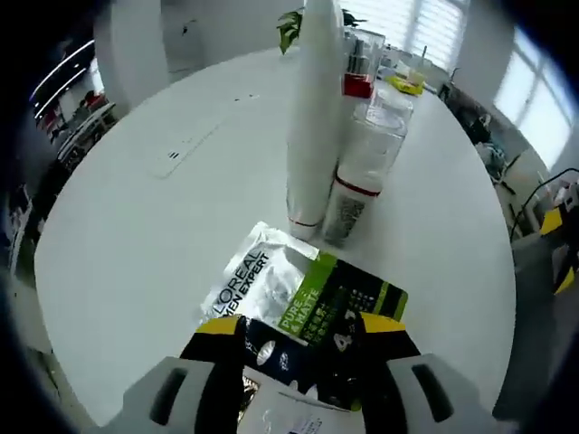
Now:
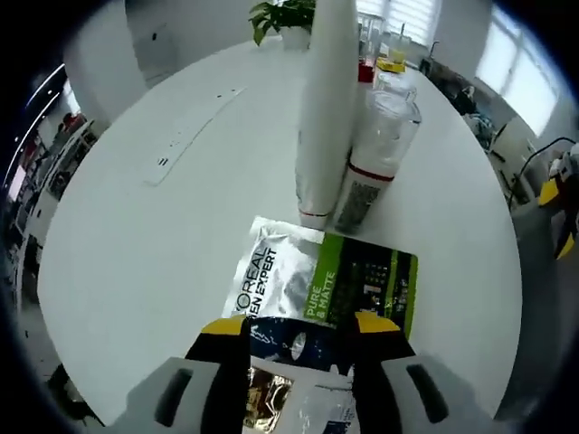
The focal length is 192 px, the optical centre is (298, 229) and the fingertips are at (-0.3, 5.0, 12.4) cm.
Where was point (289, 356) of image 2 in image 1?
[254, 360]
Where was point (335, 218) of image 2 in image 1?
[323, 230]
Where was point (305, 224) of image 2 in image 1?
[294, 233]
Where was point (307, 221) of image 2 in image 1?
[296, 230]
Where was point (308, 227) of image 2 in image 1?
[298, 236]
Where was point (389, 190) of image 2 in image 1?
[375, 206]
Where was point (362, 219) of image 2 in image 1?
[348, 233]
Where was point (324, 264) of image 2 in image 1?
[311, 280]
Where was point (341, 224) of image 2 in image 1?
[329, 237]
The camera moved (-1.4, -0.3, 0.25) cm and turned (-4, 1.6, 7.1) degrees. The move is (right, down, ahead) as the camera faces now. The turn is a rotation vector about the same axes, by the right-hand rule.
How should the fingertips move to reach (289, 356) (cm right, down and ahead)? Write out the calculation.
Same point in image 1: (254, 360)
Lens distortion: too large to triangulate
Depth by eye ≈ 12.0 cm
Right of the camera ≈ -0.7 cm
Down from the camera ≈ 9.5 cm
From the fingertips = (right, down, depth) − fingertips = (-0.7, 9.5, 12.0) − (-0.3, 5.0, 12.4) = (-0.4, 4.5, -0.4) cm
Would closing now pinch that exact spot? no
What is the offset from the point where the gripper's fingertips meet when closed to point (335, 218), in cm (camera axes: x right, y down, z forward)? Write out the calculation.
Same point in image 1: (323, 230)
Lens distortion: small
Corrected for the turn = (323, 230) rotated by (4, -1.6, -7.1) degrees = (317, 214)
Parallax in x = 317 − 335 = -18 px
Pixels from centre = 317 − 298 = 19 px
Depth = (focal length × move right − pixels from centre × move ahead) / parallax = (192 × (-1.4) − 19 × 0.25) / (-18) = (-268.8 − 4.75) / (-18) = -273.55 / (-18) = 15.2 cm
Right of the camera = (x − centre x) × depth / focal length = (335 − 298) × 15.2 / 192 = 2.9 cm
Down from the camera = (y − centre y) × depth / focal length = (218 − 229) × 15.2 / 192 = -0.9 cm
From the fingertips = (right, down, depth) − fingertips = (2.9, -0.9, 15.2) − (-0.3, 5.0, 12.4) = (3.2, -5.9, 2.8) cm
Would closing now pinch that exact spot? no
